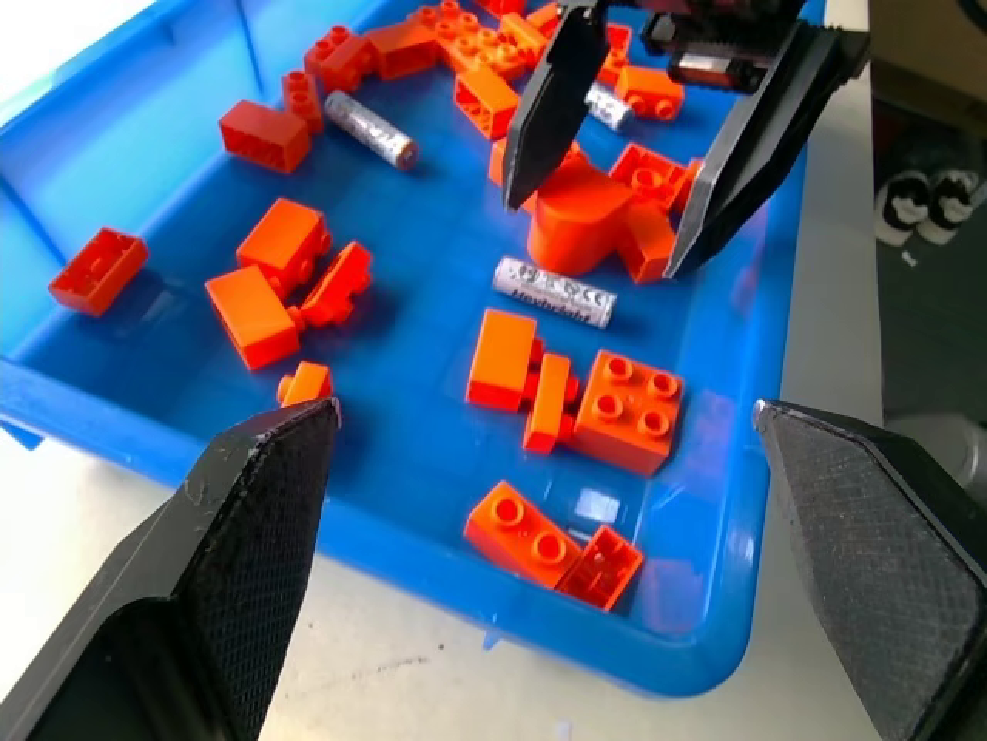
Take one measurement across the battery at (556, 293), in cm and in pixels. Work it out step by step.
Physical span: about 4.3 cm
Opposite edges: (496, 272), (611, 312)
Apparent span = sqrt((611 - 496)^2 + (312 - 272)^2) = 122 px
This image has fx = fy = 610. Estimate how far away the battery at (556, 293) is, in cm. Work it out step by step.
Distance from the camera = focal length * physical span / apparent span = 610 * 4.3 / 122 = 21.5 cm
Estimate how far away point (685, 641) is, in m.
0.120
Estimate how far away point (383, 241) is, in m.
0.230
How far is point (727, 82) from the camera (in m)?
0.185
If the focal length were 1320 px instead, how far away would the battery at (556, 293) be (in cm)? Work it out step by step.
Distance from the camera = focal length * physical span / apparent span = 1320 * 4.3 / 122 = 46.5 cm
